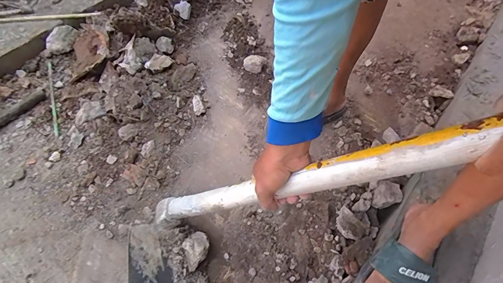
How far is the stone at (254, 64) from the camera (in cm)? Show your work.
Edges: (243, 62), (266, 62)
Real size ≈ 7.6 cm
Apparent size = 266 − 243 = 23 px
Focal length ≈ 300 px
Depth = focal length × real size / apparent size = 300 × 7.6 / 23 = 99.1 cm
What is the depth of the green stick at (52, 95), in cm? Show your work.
Edges: (48, 62), (57, 136)
Real size ≈ 22.4 cm
Apparent size = √((57 − 48)² + (136 − 62)²) = 75 px
Depth = focal length × real size / apparent size = 300 × 22.4 / 75 = 89.6 cm
